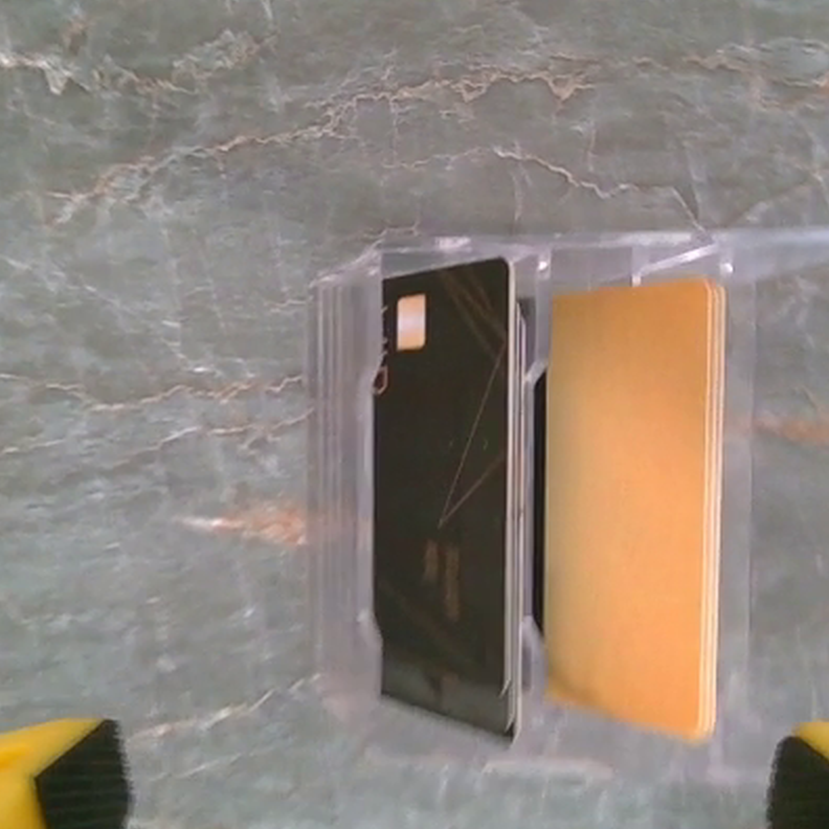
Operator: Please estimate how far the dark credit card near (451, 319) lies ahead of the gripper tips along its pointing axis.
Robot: Roughly 9.6 cm.
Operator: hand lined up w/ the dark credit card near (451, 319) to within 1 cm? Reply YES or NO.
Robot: NO.
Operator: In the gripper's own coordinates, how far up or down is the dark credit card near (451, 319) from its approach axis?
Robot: Up by 2.3 cm.
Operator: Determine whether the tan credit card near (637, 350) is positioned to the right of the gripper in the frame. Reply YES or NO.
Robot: YES.
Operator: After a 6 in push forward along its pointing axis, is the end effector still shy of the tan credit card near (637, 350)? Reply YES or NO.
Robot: NO.
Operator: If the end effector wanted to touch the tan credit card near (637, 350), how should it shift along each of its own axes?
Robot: Right by 3.6 cm; up by 2.1 cm; forward by 8.3 cm.
